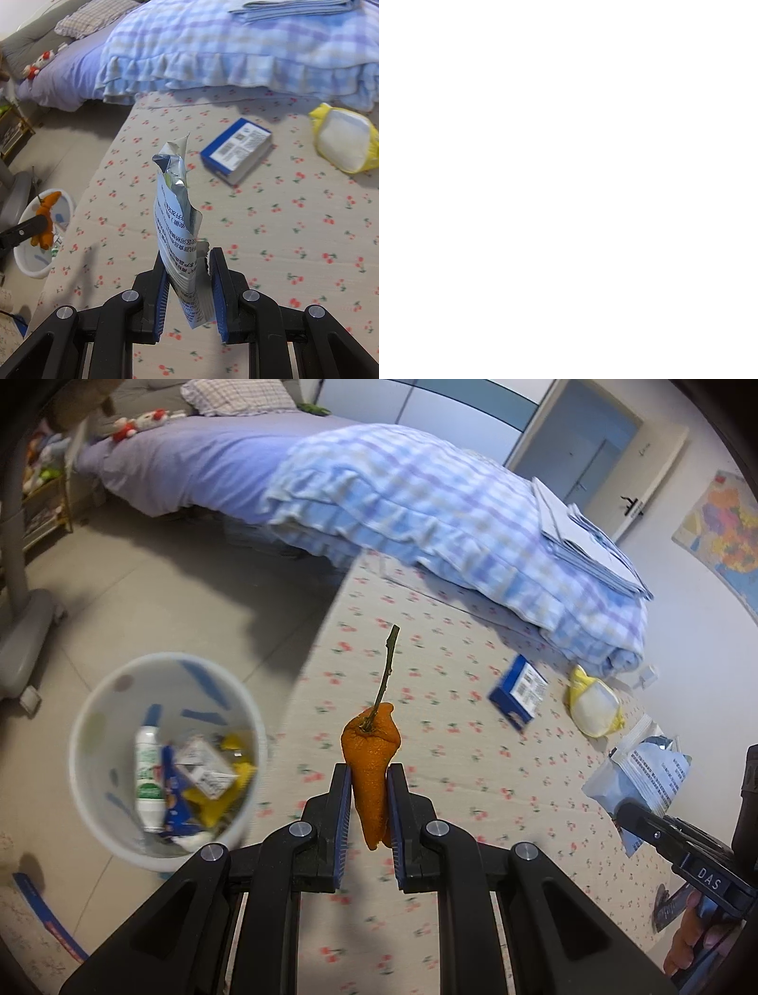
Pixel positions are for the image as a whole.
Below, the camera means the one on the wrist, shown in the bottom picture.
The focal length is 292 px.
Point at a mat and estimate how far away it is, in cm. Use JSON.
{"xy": [427, 758], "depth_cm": 26.0}
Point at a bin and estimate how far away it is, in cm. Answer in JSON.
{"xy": [164, 758], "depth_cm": 26.8}
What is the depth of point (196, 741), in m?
0.210
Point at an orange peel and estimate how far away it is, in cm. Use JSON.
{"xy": [372, 773], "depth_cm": 11.9}
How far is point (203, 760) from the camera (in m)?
0.212
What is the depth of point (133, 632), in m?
0.545
